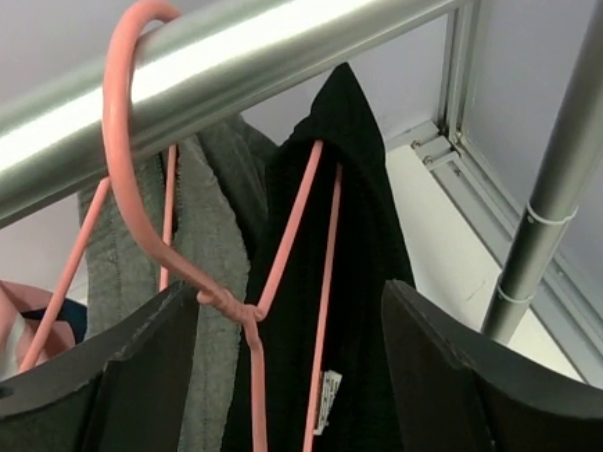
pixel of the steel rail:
x=302, y=17
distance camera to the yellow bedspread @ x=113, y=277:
can't see any yellow bedspread
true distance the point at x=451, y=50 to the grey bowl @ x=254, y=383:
not found
